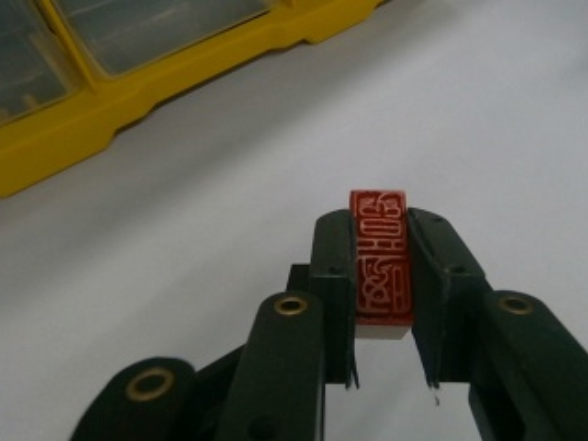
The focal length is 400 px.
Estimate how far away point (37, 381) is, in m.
0.143
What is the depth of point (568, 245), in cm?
19.0
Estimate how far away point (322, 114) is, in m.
0.225
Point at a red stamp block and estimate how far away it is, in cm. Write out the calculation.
Pixel: (377, 206)
Endpoints: (377, 192), (385, 337)
Apparent size = sqrt((385 - 377)**2 + (337 - 192)**2) = 145 px
Real size ~ 3.4 cm
Depth = focal length * real size / apparent size = 400 * 3.4 / 145 = 9.4 cm
